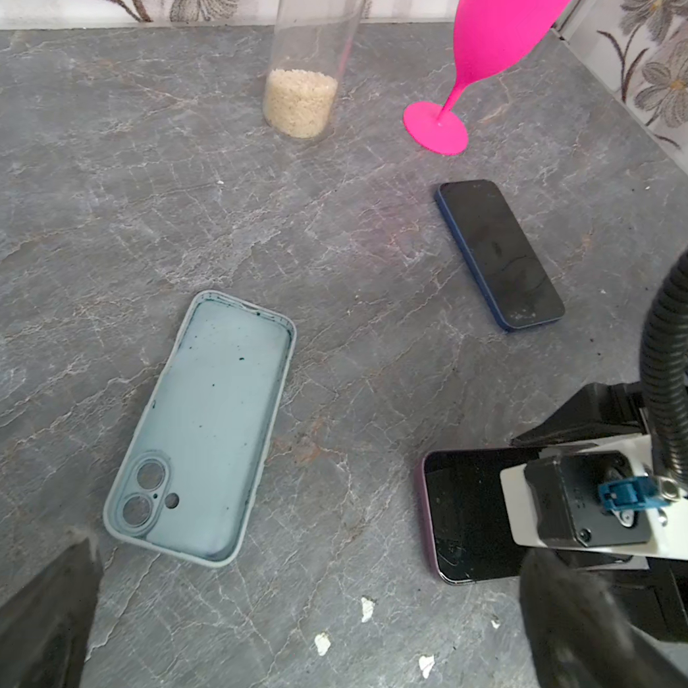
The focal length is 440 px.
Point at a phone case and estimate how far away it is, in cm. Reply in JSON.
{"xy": [210, 428], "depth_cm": 27.0}
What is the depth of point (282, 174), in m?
0.385
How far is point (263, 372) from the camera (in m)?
0.296
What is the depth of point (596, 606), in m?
0.074
